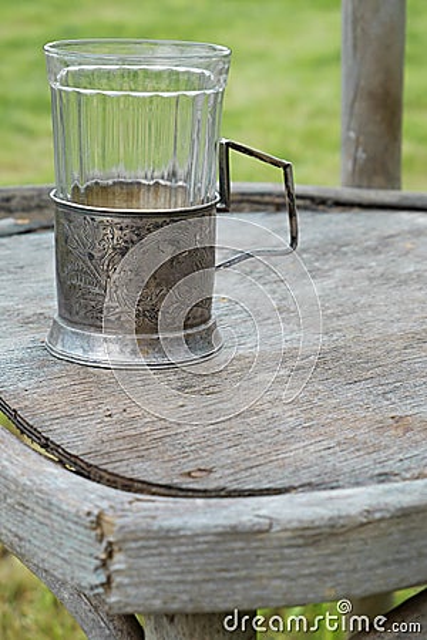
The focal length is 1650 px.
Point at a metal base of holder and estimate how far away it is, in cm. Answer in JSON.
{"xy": [133, 347], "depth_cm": 65.6}
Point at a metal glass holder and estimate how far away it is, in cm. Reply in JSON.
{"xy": [104, 256], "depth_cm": 65.1}
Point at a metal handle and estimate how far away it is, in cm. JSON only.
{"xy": [227, 196], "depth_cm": 69.1}
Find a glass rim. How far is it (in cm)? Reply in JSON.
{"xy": [133, 49], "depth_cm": 71.3}
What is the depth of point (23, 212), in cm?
91.6
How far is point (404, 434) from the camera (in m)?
0.611
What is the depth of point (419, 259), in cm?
82.2
